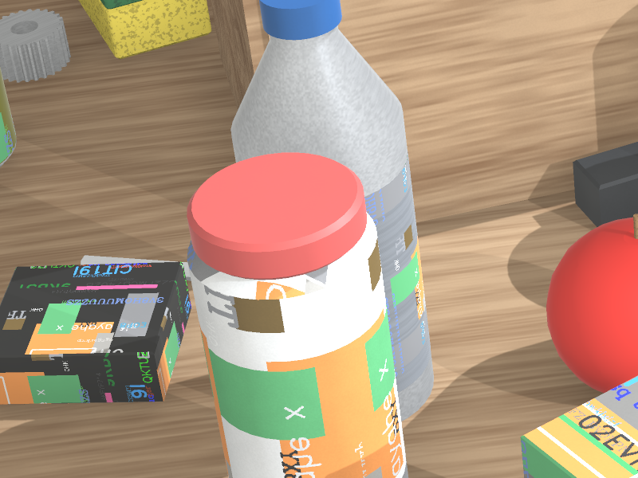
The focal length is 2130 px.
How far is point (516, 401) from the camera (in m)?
0.875
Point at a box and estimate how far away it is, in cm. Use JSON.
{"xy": [92, 332], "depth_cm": 90.6}
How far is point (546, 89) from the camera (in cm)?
96.9
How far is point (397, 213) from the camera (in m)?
0.826
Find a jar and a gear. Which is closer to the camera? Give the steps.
Jar: at (295, 320), depth ≈ 73.6 cm
Gear: at (33, 45), depth ≈ 114.7 cm
Comparison: 73.6 < 114.7
Answer: jar
